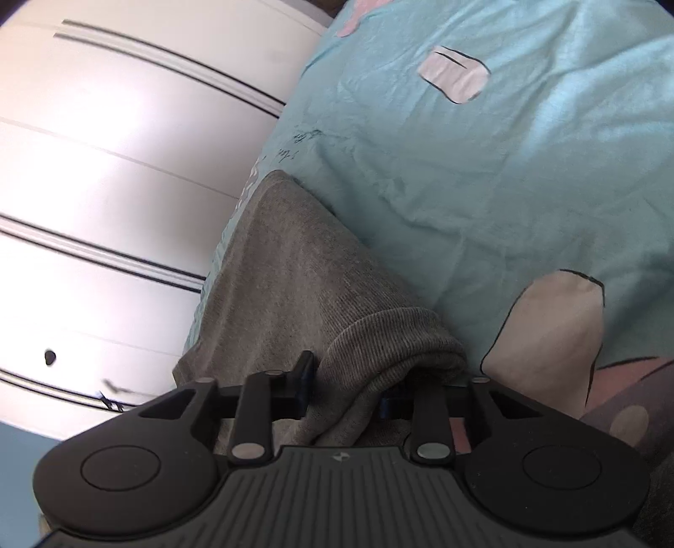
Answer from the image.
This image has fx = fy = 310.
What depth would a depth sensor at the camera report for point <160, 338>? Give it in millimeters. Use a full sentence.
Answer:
Point <160, 338> lies at roughly 1322 mm from the camera.
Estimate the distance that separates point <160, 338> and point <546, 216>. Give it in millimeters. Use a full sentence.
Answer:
The 3D distance between point <160, 338> and point <546, 216> comes to 1571 mm.
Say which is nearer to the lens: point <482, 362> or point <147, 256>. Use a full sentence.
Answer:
Of point <482, 362> and point <147, 256>, nearest the camera position is point <482, 362>.
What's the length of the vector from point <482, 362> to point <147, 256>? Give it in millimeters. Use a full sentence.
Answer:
The real-world distance between point <482, 362> and point <147, 256> is approximately 1365 mm.
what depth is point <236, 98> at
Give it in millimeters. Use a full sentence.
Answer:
Along the camera's viewing axis, point <236, 98> is 1055 mm out.
